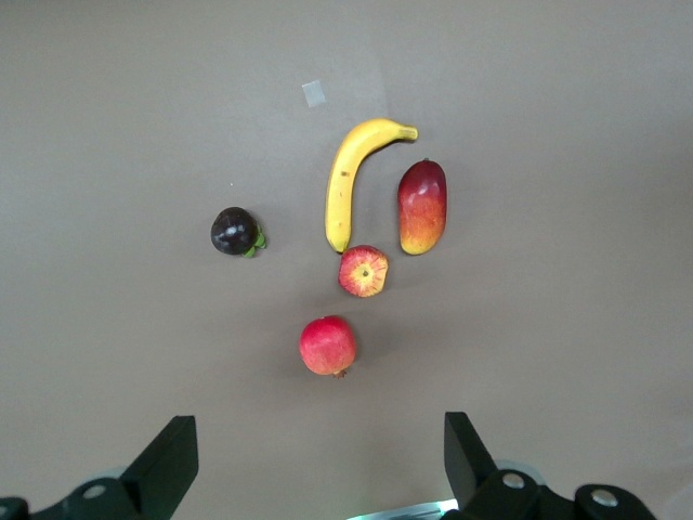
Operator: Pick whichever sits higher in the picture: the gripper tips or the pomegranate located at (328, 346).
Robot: The pomegranate located at (328, 346)
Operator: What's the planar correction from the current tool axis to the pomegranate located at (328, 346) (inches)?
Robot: 0.7 inches left / 3.1 inches down
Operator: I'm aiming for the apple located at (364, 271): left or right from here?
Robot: Right
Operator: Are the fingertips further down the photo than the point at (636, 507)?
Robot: No
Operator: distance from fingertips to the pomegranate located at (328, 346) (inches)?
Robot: 15.4 inches
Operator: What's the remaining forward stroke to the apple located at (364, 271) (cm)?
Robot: 37.2 centimeters
